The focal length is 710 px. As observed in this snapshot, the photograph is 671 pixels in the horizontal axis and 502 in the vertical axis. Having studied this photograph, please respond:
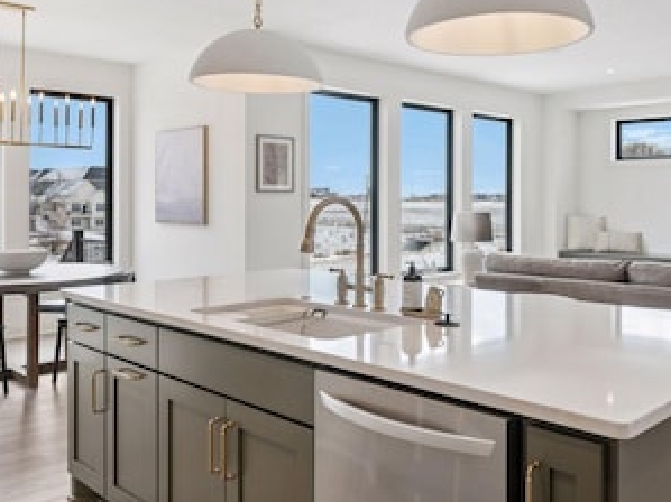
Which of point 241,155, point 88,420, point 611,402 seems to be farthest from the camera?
point 241,155

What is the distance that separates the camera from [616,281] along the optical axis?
13.5ft

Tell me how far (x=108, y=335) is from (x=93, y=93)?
4500mm

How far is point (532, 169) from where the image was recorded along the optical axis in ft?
28.0

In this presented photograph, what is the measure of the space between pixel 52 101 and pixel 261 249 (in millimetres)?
2349

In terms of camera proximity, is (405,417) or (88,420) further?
(88,420)

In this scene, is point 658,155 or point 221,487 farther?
point 658,155

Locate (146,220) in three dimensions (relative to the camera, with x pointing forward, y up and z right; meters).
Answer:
(6.86, 0.30, -1.73)

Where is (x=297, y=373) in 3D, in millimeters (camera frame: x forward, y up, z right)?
(1919, -316, -92)

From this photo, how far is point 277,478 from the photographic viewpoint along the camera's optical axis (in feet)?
6.60

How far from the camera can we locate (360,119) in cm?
682

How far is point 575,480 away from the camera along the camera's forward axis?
4.32 ft

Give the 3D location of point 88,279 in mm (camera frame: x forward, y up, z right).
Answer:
(4659, -160, -1521)

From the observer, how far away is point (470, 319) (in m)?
2.23

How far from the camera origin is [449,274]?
7.82 m

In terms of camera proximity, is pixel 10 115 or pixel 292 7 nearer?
pixel 292 7

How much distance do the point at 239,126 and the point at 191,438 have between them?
12.7 ft

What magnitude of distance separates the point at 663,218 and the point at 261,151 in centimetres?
491

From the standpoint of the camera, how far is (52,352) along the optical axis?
234 inches

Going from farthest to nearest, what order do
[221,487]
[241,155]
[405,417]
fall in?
1. [241,155]
2. [221,487]
3. [405,417]

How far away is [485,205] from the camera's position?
8265 mm

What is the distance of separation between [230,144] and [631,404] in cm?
497

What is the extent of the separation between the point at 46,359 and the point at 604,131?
6.63m
